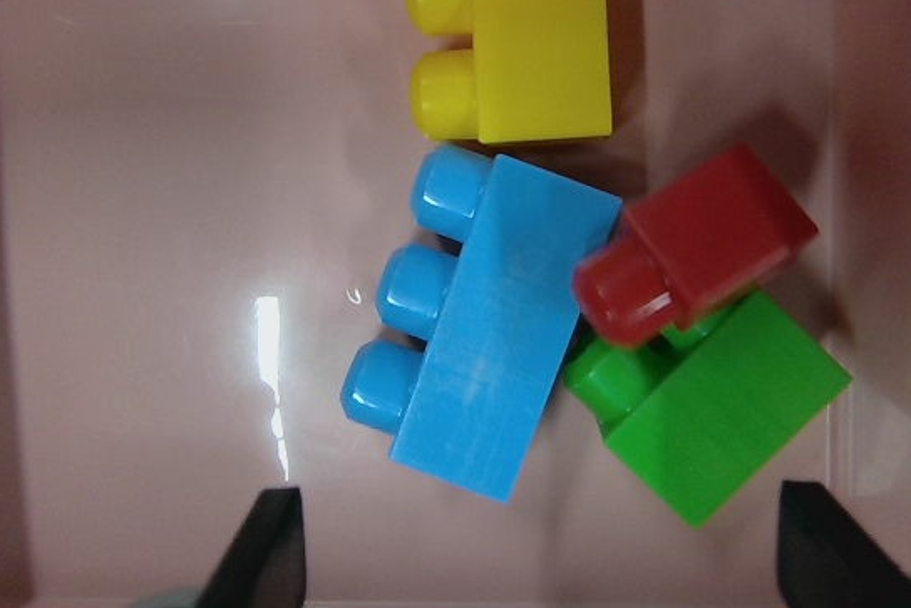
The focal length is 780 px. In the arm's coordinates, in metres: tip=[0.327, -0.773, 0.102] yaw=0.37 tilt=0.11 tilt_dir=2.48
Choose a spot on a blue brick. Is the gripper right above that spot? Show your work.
Blue brick: pixel (496, 312)
Where the gripper would land: (536, 425)
Error right in the image ≈ -0.010 m
Error up in the image ≈ 0.033 m
Image right, in the arm's axes = (cos(yaw), sin(yaw)) = (cos(0.37), sin(0.37)) = (0.932, 0.362)
Image up, in the arm's axes = (-sin(yaw), cos(yaw)) = (-0.362, 0.932)
Move = error right × image right + error up × image up = -0.010 × (0.932, 0.362) + 0.033 × (-0.362, 0.932) = (-0.021, 0.027) m
Goal = tip + move = (0.327, -0.773) + (-0.021, 0.027) = (0.306, -0.746) m
Distance to move = √((-0.021)² + 0.027²) = 0.034 m
Lined up (within 0.02 m)? 0.034 ≥ 0.02, so no
